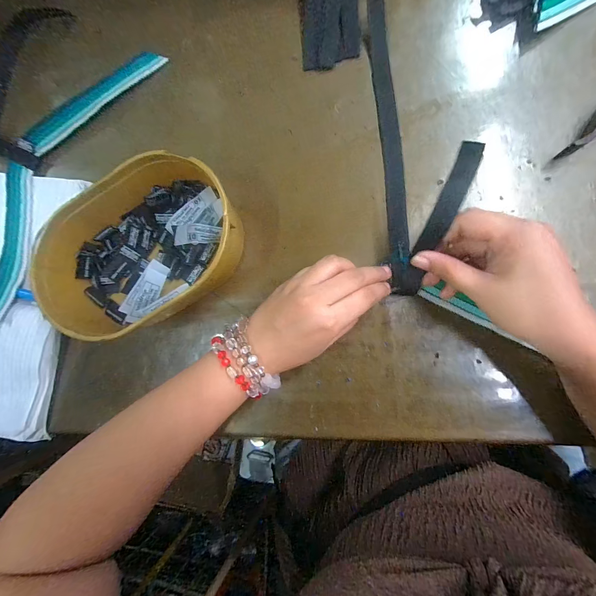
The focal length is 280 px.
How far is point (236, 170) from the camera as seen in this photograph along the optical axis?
30.1 centimetres

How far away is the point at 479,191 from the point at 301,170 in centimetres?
16.8

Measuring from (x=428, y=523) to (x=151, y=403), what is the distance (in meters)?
0.24

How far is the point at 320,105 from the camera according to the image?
0.948 feet

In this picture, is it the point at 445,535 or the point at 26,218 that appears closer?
the point at 445,535

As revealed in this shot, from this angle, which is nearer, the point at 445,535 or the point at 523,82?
the point at 445,535

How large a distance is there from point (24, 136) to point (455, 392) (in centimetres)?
51.8

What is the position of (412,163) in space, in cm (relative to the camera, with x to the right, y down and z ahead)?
(10.8, -12.8, 26.9)

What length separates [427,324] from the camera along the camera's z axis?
0.26 meters

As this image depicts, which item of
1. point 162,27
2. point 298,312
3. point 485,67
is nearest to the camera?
point 298,312

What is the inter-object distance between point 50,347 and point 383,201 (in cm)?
37.5

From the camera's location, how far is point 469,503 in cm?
24.1

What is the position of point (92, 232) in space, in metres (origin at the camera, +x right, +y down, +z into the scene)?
(-0.207, -0.066, 0.286)

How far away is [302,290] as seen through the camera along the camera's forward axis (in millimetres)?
219

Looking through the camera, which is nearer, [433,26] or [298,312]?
[298,312]

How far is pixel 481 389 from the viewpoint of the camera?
0.813ft

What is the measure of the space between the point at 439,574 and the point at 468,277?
0.608 ft

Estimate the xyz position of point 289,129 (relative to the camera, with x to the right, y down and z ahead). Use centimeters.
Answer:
(-0.8, -17.4, 29.3)

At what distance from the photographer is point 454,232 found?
0.672 feet

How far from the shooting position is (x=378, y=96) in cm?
27.7

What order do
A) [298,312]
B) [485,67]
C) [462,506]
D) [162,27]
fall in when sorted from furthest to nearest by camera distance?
[162,27] → [485,67] → [462,506] → [298,312]

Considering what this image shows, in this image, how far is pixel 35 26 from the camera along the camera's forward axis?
13.23 inches

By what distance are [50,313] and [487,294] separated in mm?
350
